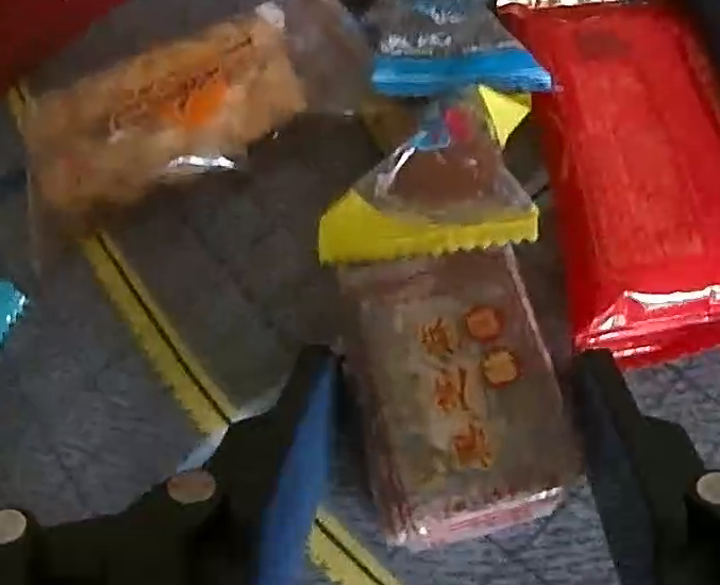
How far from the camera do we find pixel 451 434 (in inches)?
4.13

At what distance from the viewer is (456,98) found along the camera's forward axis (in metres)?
0.133

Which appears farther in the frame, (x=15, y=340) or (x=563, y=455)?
(x=15, y=340)

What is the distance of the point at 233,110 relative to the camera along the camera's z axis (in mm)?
149

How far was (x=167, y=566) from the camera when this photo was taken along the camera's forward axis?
7.1cm

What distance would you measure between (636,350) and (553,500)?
0.123 ft

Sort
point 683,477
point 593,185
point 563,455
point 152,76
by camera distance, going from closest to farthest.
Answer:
point 683,477 < point 563,455 < point 593,185 < point 152,76

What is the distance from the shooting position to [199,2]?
19.4 centimetres

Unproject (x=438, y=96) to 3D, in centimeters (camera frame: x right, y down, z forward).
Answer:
(1.6, -4.2, 13.4)

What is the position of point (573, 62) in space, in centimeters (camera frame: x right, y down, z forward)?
(5.2, -5.6, 14.8)

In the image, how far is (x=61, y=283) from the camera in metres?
0.150

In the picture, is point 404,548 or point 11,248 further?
point 11,248

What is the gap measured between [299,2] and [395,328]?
0.342ft

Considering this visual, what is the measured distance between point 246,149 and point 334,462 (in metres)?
0.081

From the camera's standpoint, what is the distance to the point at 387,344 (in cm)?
11.3

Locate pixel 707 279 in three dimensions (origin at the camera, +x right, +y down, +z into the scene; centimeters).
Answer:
(7.0, -0.1, 11.9)

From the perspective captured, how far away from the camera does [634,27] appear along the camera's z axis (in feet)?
0.501

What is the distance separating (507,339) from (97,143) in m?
0.107

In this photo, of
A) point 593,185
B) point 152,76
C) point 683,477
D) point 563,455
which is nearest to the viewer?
point 683,477

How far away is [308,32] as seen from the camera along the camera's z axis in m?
0.161

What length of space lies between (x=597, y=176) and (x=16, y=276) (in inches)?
5.63

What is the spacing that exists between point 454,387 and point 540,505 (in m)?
0.025

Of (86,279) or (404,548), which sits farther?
(86,279)
